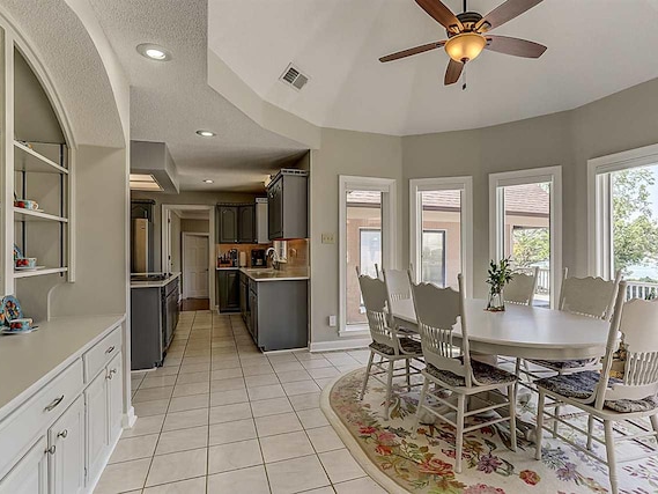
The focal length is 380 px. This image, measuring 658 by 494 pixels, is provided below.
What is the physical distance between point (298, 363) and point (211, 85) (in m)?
2.91

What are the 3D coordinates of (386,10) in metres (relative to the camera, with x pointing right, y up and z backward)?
(0.51, 2.08, -3.34)

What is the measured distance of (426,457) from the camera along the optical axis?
7.51ft

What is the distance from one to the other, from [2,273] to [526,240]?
15.5 ft

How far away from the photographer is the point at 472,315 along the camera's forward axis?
275 centimetres

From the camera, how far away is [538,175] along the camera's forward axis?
14.0 ft

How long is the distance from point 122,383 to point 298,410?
1292 millimetres

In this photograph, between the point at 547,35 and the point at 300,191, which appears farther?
the point at 300,191

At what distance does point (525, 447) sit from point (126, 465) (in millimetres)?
2443

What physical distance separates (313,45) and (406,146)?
1919 mm

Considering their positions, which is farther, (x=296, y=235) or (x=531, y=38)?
(x=296, y=235)

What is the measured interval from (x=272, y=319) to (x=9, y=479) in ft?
11.4

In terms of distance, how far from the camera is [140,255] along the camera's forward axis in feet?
21.7

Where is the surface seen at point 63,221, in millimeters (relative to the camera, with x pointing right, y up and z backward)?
(-1736, 167, -2567)

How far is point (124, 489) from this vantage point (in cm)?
208

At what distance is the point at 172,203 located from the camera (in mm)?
7779

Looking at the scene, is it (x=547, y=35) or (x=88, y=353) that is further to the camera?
(x=547, y=35)

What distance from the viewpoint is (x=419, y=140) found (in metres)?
4.95

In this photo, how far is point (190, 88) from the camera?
298 cm

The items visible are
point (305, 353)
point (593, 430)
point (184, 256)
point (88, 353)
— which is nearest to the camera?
point (88, 353)

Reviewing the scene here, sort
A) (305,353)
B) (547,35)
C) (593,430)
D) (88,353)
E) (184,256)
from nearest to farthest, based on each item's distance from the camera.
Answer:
(88,353)
(593,430)
(547,35)
(305,353)
(184,256)

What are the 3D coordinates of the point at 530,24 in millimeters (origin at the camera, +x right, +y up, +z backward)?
(1801, 1986, -3346)

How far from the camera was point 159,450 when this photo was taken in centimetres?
248
